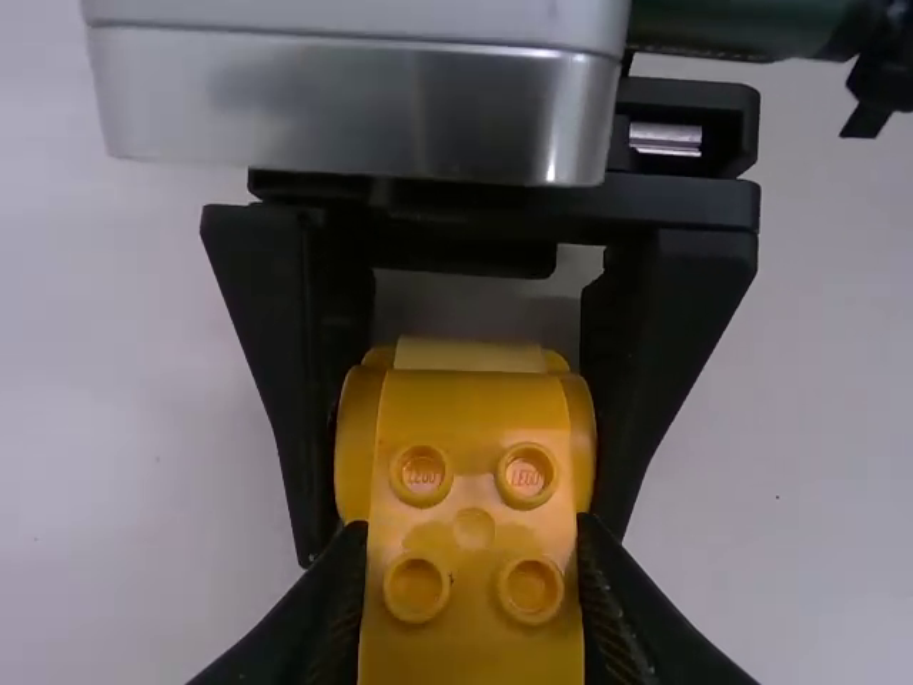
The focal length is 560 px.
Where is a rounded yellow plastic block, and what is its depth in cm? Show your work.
Pixel: (464, 464)
Opposite edges: (340, 512), (577, 512)
Size in pixels = 577 - 340 = 237 px
Actual size ≈ 3.9 cm
Depth = focal length · actual size / size in pixels = 560 · 3.9 / 237 = 9.2 cm
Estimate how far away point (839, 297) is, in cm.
17.8
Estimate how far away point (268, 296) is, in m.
0.095
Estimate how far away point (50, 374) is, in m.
0.144
